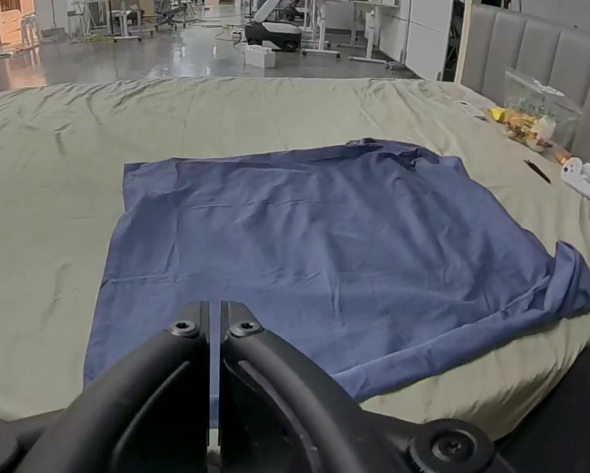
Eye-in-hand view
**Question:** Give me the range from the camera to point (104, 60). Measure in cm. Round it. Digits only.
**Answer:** 326

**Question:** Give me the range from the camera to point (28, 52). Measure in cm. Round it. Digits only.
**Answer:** 370

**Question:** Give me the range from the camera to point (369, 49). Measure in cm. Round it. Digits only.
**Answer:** 361

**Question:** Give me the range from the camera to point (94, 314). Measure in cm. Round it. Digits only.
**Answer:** 33

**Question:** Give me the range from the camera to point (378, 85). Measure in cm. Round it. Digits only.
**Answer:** 113

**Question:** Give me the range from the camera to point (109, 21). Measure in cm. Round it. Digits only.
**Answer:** 434

